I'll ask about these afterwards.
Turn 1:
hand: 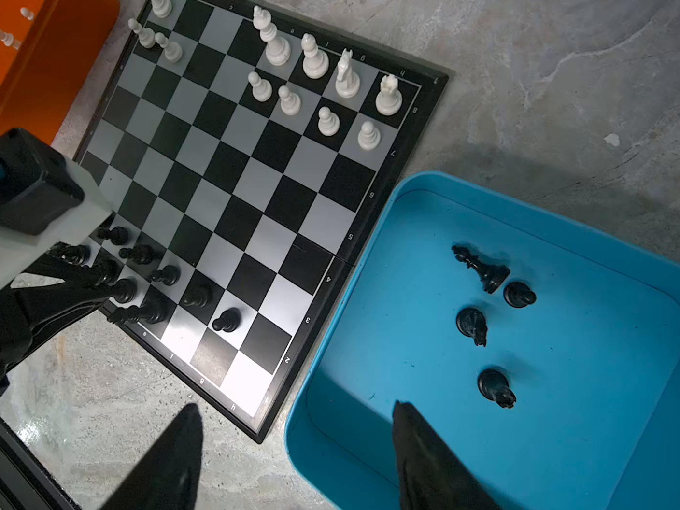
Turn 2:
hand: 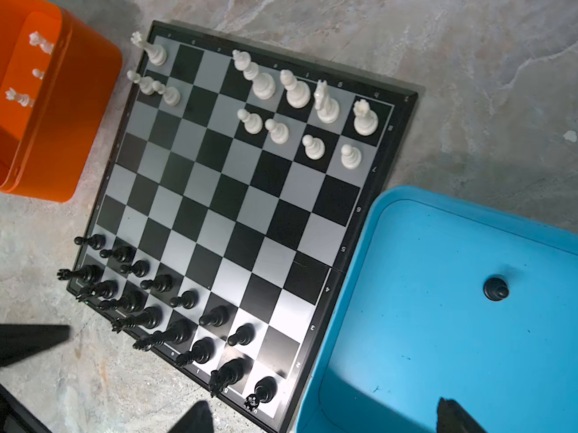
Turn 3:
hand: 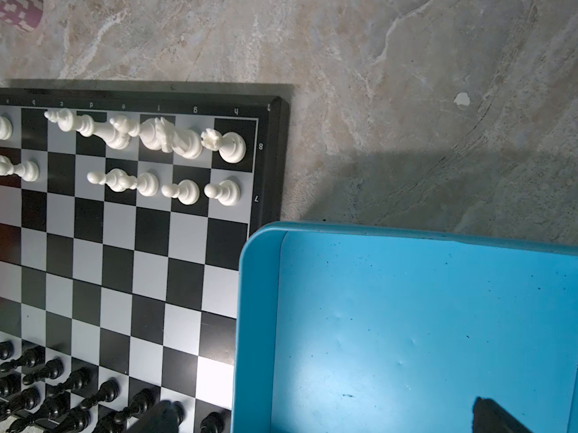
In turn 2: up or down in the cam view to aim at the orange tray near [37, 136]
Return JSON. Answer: {"estimate": "up"}
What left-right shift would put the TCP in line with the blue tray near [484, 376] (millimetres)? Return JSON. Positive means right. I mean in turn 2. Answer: {"right_mm": 119}
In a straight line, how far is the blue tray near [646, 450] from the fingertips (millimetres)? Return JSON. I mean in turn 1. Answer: {"estimate_mm": 228}
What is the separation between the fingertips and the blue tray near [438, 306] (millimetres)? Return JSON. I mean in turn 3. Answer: {"estimate_mm": 117}
